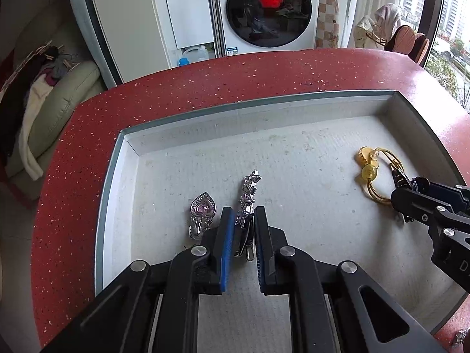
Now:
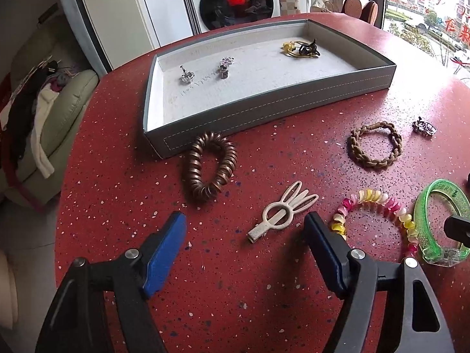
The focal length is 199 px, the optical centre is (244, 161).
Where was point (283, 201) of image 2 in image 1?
out of view
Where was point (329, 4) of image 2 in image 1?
[376, 28]
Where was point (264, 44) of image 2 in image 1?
[324, 133]
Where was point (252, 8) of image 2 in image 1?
[284, 10]
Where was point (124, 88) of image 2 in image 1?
[86, 163]
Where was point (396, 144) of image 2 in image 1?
out of view
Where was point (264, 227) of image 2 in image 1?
out of view
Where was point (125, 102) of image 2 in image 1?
[83, 208]
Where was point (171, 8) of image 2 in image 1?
[191, 0]
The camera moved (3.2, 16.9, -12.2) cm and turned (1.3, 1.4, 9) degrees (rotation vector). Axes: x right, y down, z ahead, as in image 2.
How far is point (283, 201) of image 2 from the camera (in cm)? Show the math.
Same point in image 1: out of view, so can't triangulate
Depth by eye ≈ 12.9 cm
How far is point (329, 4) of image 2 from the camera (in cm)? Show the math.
Same point in image 1: (376, 28)
Lens distortion: too large to triangulate
Depth by eye ≈ 78.4 cm
